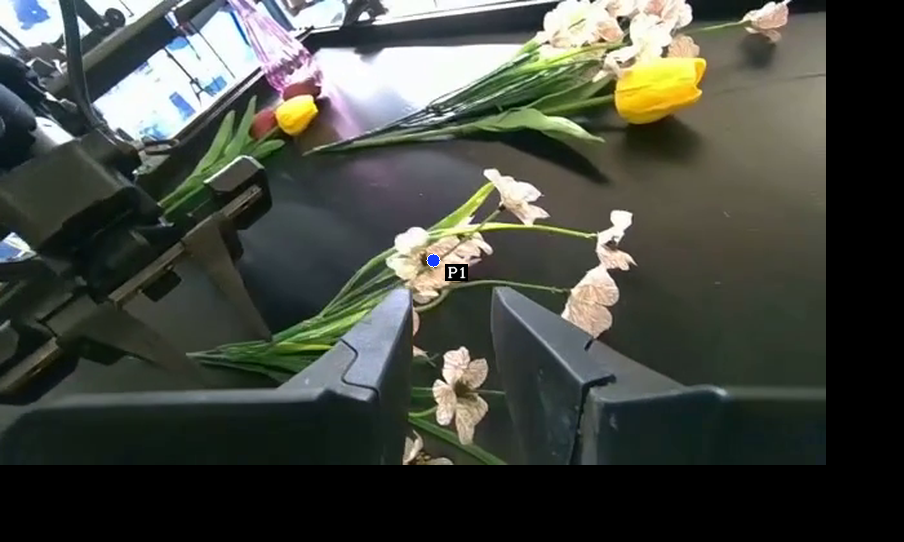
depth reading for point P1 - 21.6 centimeters
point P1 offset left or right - left by 0.5 centimeters
